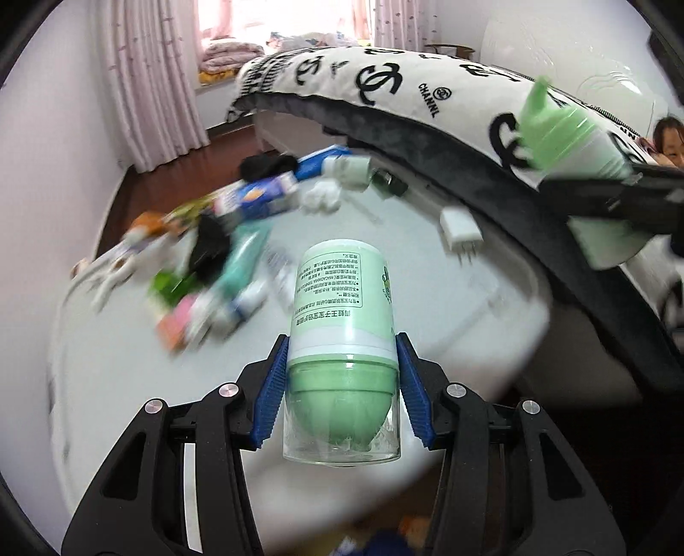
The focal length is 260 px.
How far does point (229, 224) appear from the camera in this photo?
320 millimetres

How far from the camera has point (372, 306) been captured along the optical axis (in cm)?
10.1

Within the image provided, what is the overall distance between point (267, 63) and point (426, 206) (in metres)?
0.825

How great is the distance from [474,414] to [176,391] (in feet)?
0.776

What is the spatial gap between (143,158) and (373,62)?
173.6 cm

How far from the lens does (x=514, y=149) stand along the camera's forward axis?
0.221 metres

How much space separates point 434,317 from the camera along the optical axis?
23.3cm

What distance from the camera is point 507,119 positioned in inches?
8.78

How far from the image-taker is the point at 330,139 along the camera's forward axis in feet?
2.158

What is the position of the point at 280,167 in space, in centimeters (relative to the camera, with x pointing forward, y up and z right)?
(35.9, 16.5, -9.4)

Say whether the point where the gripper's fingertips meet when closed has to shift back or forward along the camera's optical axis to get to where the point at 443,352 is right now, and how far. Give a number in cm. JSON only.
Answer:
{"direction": "forward", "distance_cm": 7.9}

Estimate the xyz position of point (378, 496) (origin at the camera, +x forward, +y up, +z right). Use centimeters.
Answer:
(13.8, -15.5, 2.5)

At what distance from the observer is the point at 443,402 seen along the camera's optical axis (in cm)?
7.3

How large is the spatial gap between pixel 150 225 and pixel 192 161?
1580 mm

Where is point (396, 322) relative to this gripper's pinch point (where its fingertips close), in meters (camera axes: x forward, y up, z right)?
(0.102, -0.005, 0.047)

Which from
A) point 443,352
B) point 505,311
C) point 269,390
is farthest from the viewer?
point 505,311

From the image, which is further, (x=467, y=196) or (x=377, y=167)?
(x=377, y=167)

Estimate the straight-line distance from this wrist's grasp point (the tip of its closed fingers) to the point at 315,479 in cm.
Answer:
11.2

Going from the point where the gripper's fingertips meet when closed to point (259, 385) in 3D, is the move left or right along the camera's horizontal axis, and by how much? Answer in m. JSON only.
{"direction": "left", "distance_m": 0.028}

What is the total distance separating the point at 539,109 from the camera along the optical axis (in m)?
0.077

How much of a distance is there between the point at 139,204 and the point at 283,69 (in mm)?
1180

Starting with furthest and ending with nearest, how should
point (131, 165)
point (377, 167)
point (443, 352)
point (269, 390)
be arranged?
point (131, 165) > point (377, 167) > point (443, 352) > point (269, 390)

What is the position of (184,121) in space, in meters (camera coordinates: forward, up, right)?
(1.292, 1.053, -1.068)

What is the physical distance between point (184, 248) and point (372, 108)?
0.349 metres

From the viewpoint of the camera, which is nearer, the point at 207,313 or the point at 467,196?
the point at 207,313

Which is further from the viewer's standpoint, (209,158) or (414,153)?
(209,158)

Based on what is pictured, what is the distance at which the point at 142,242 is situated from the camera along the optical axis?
0.240 meters
